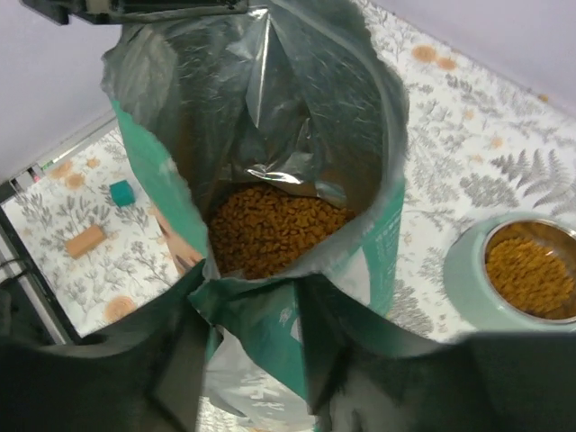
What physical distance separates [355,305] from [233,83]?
5.87 inches

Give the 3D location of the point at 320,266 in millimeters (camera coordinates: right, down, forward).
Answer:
(10, 16, 123)

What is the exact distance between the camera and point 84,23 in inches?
21.68

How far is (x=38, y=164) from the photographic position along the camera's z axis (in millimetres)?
595

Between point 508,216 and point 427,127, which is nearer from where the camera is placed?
point 508,216

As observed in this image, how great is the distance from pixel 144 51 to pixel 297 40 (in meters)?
0.074

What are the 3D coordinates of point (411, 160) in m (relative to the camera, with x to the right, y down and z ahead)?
(0.172, -0.078, 0.563)

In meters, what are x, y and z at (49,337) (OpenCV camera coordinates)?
(-0.291, 0.147, 0.447)

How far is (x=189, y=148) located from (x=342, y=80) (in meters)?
0.086

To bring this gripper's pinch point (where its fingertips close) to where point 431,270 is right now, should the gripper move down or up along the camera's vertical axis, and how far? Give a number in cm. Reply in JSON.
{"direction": "down", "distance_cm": 4.7}

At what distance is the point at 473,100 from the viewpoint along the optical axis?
61.1cm

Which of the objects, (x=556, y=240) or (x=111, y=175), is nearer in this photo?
(x=556, y=240)

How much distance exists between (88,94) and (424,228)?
568 millimetres

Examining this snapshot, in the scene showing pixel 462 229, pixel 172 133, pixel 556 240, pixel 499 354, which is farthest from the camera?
pixel 462 229

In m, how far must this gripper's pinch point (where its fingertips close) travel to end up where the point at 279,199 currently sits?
0.106

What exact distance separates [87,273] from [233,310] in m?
0.454

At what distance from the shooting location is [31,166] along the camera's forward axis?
59.5 cm

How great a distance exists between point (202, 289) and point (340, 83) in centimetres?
12.2

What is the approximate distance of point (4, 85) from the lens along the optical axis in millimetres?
525

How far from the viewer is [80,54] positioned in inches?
22.68

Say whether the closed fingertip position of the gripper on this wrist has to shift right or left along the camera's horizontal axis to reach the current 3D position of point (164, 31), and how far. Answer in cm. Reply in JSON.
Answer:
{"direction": "left", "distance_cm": 4.0}

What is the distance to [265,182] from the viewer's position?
0.249 meters

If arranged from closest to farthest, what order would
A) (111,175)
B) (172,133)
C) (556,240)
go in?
(172,133)
(556,240)
(111,175)

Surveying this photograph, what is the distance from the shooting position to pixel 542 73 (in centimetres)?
60.2

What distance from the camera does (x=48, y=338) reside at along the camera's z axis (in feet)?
1.455

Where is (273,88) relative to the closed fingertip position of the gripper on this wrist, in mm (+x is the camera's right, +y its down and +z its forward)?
(5, -89, 62)

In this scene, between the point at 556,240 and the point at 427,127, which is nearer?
the point at 556,240
